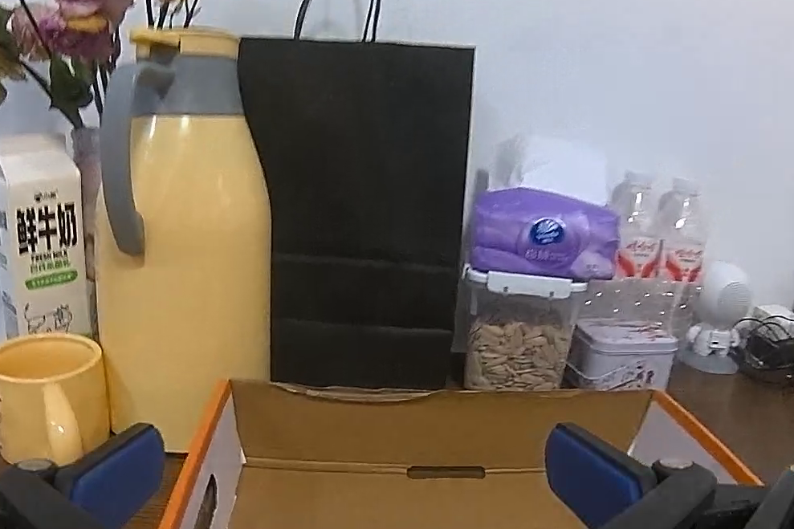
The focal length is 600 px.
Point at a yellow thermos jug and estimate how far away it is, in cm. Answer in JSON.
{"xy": [184, 213], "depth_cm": 39.3}
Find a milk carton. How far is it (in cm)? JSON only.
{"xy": [37, 205], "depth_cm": 46.6}
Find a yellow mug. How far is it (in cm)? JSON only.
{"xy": [46, 383], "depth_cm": 36.6}
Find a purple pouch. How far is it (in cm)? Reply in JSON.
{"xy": [523, 231], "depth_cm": 52.6}
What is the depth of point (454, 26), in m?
0.607
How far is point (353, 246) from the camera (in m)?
0.553
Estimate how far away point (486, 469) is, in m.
0.433
